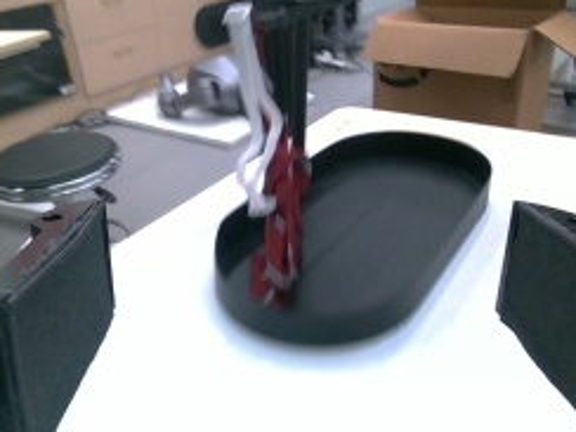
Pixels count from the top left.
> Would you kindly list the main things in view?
Black tray, white table, dark red item, white strips, round stool, cardboard box, gripper jaws
> Report the depth value at point (x=145, y=175). (Unit: metres)
2.08 meters.
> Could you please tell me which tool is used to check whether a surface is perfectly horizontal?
A spirit level
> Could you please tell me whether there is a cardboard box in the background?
Yes, there is a cardboard box in the background.
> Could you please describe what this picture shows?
A dark red item and white strips hang in front of a black oval tray on a white table, with a stool and a cardboard box in the background.
> Which is nearer in depth, the point @ (x=282, y=220) or point (x=416, y=76)?
The point @ (x=282, y=220).
